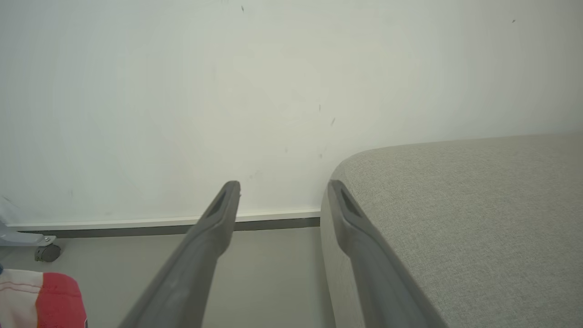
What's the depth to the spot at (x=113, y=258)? 0.670 m
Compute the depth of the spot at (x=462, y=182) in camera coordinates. 0.284 m
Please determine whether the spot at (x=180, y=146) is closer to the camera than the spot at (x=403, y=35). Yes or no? No
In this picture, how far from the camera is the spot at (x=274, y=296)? 0.539 m
